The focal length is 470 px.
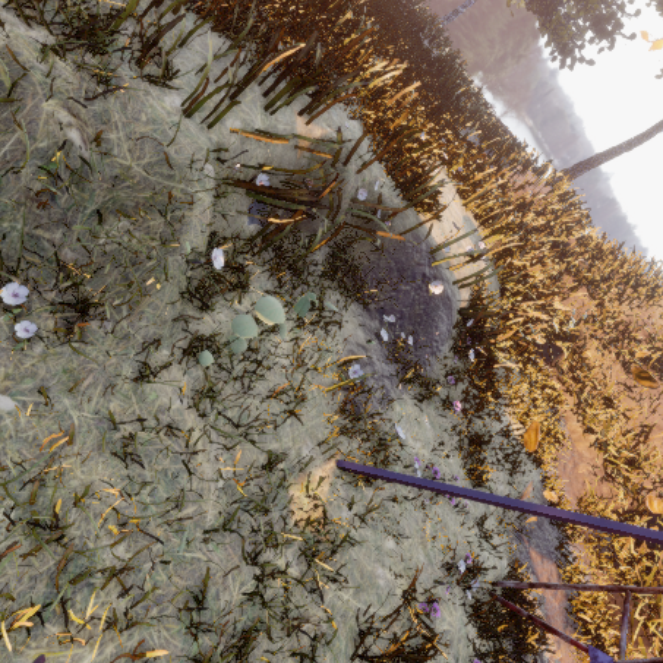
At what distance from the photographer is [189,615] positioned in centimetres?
409

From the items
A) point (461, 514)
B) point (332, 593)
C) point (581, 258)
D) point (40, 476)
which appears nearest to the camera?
point (40, 476)

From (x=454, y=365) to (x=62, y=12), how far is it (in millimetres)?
8283

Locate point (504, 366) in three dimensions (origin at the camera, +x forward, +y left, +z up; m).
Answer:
(10.78, -4.05, -0.79)

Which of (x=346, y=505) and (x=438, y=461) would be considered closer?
(x=346, y=505)

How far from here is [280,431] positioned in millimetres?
5663

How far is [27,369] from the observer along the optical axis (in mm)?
3922

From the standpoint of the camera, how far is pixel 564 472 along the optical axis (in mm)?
13773

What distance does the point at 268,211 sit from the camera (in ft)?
22.6

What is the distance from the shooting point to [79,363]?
4.25 meters

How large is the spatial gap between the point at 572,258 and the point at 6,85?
1809 centimetres

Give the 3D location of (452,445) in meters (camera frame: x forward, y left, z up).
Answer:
(8.83, -2.30, -2.10)

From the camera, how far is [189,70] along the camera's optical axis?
502 cm

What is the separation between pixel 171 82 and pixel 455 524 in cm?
742

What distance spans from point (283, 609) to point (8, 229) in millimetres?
4001

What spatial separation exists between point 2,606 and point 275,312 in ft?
8.60

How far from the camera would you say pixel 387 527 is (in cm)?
640

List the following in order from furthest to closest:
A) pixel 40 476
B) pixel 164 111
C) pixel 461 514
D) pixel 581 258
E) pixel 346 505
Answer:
pixel 581 258
pixel 461 514
pixel 346 505
pixel 164 111
pixel 40 476

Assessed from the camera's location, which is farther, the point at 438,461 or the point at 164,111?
the point at 438,461

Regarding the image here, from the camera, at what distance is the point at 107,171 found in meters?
4.40

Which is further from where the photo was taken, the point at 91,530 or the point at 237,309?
the point at 237,309

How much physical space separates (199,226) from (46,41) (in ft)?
6.23

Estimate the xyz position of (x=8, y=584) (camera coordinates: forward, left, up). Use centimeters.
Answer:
(332, 208, -162)
